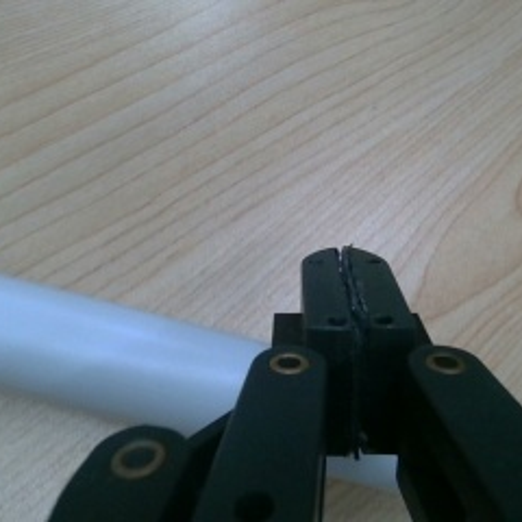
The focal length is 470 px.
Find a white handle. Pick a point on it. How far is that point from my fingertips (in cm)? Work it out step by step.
Where the fingertips would meet: at (331, 292), depth ≈ 11.4 cm
White handle: at (51, 336), depth ≈ 10.8 cm
Forward = object depth − fingertip depth = 10.8 − 11.4 = -0.6 cm
Right of the fingertips ≈ -6.5 cm
Down from the fingertips ≈ 1.0 cm
Straight-line distance = √(forward² + right² + down²) = √((-0.6)² + (-6.5)² + 1.0²) = 6.6 cm
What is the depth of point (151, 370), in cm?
8.9
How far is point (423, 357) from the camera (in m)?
0.074
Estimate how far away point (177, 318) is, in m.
0.126
